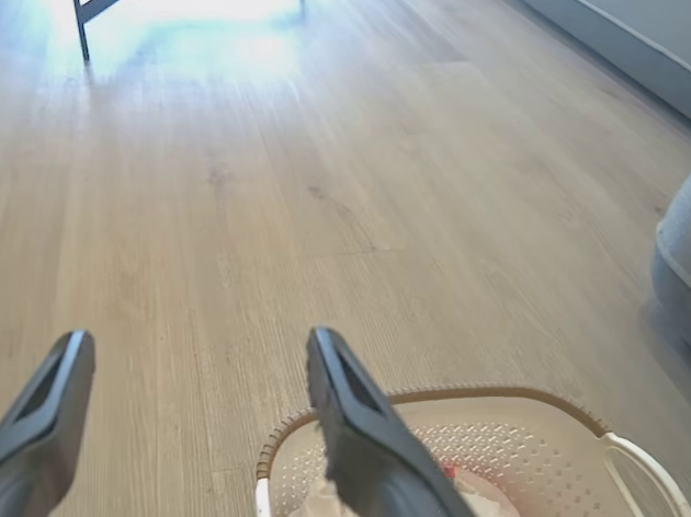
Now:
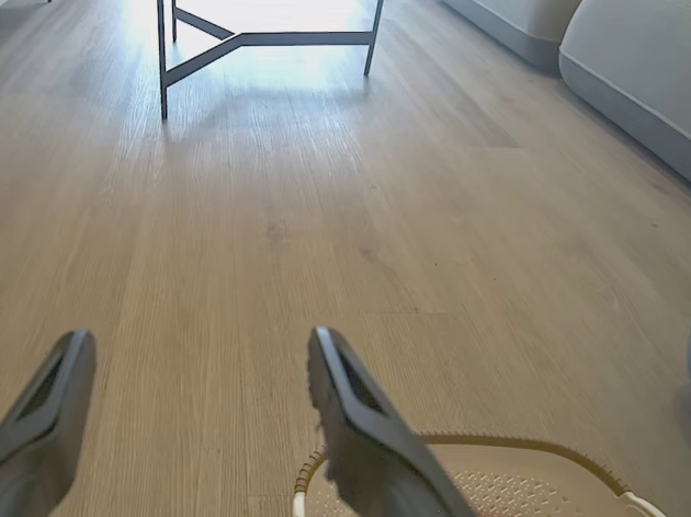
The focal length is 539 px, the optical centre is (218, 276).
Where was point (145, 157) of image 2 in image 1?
[68, 105]
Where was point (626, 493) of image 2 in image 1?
[607, 434]
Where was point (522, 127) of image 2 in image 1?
[468, 38]
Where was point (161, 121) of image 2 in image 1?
[83, 62]
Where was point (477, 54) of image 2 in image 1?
out of view
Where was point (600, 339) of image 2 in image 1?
[561, 258]
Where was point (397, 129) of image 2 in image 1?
[339, 51]
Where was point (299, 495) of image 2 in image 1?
[262, 483]
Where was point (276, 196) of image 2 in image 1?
[216, 137]
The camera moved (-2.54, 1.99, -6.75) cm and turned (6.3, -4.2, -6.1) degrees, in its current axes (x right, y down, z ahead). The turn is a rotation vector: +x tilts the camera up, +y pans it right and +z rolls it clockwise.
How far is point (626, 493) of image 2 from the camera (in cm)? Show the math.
Match in image 1: (607, 434)
Lens distortion: too large to triangulate
Depth ≈ 44.5 cm
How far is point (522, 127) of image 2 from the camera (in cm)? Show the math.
Match in image 1: (468, 38)
Lens distortion: small
Corrected for the turn = (468, 38) rotated by (-6.3, 4.2, 6.1) degrees = (528, 128)
Disparity in x = 528 − 522 = 6 px, too small to triangulate
Depth ≈ 139.1 cm
